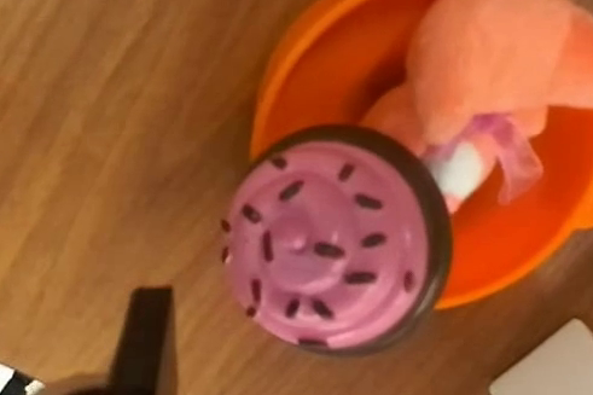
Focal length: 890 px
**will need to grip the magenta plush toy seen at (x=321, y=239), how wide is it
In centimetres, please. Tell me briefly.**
I'd estimate 4.6 centimeters.

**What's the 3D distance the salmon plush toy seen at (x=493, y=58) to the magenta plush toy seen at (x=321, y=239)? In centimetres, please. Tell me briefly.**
Best guess: 5.2 centimeters.

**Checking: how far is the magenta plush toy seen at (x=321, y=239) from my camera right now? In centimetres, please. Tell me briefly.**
Its depth is about 17.4 centimeters.

